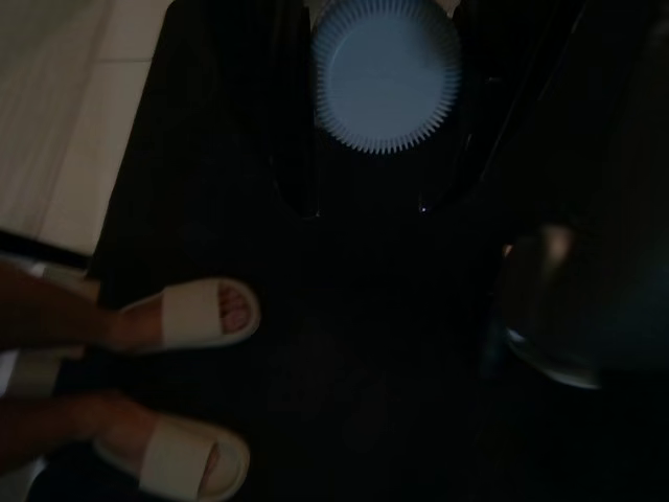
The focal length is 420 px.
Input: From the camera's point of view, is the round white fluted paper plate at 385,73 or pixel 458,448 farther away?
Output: It would be pixel 458,448.
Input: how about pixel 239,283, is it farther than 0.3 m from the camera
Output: yes
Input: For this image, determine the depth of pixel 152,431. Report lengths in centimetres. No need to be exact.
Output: Looks like 54 cm.
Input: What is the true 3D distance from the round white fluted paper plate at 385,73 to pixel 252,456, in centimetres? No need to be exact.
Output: Estimated: 59 cm.
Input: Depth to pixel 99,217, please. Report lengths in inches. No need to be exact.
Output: Pixel 99,217 sits about 28 in away.
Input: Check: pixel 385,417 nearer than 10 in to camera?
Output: no
